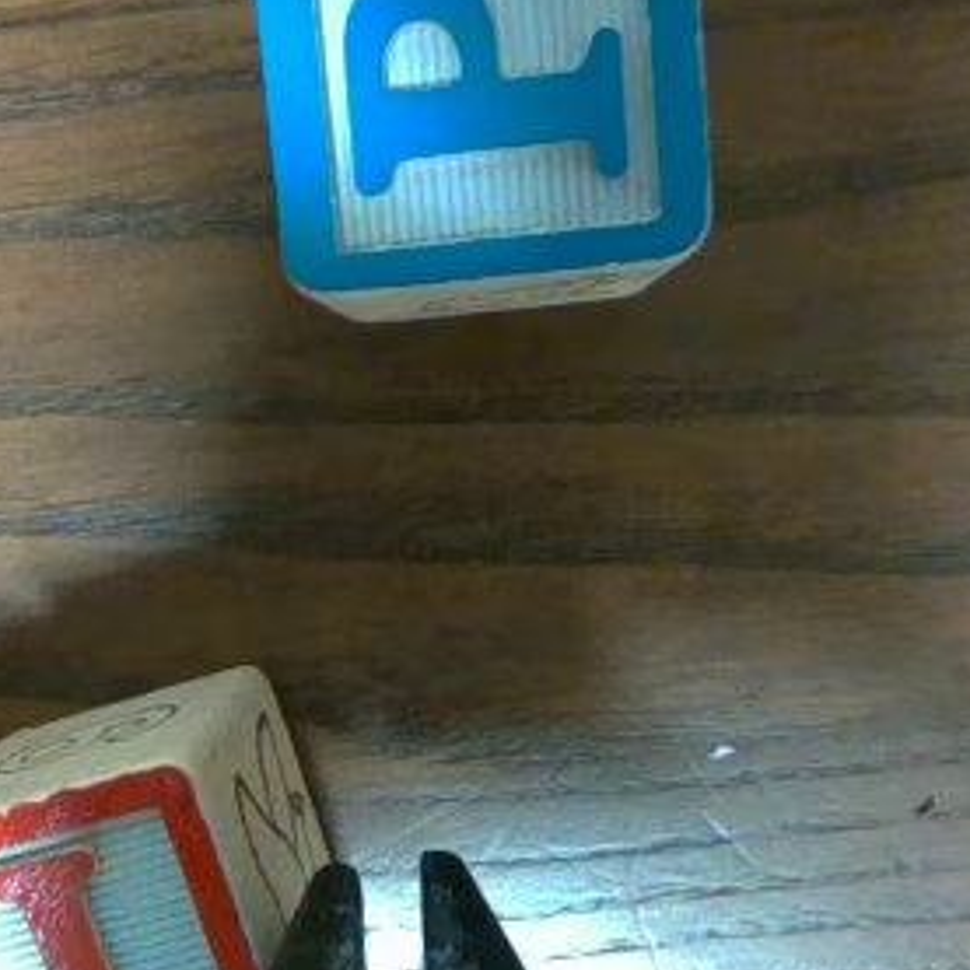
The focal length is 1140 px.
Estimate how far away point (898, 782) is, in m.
0.110
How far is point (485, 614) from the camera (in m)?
0.113
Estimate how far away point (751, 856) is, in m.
0.113
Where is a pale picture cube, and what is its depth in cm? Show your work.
Location: (485, 47)
Edge pixels: (271, 126), (704, 98)
Apparent size = √((704 − 271)² + (126 − 98)²) = 434 px
Physical size ≈ 3.0 cm
Distance from the camera = focal length × physical size ÷ apparent size = 1140 × 3.0 ÷ 434 = 7.9 cm
